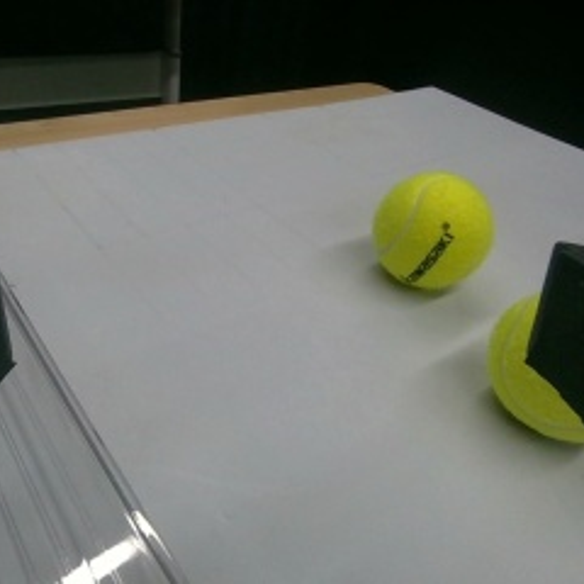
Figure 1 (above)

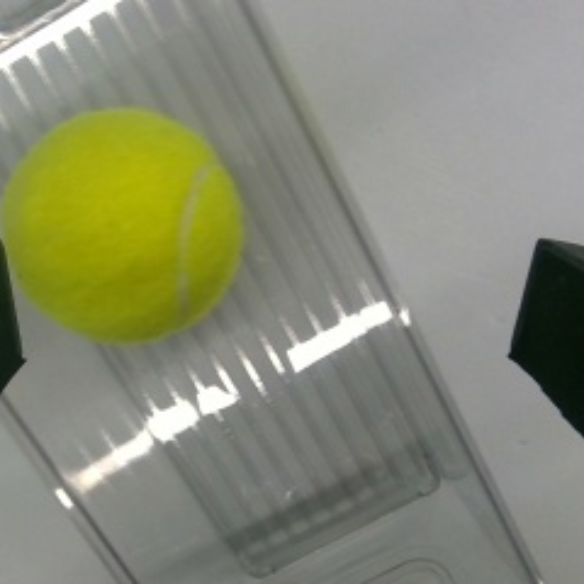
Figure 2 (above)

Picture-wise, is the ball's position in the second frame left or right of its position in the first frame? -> Left
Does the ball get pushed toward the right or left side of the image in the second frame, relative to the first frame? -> Left
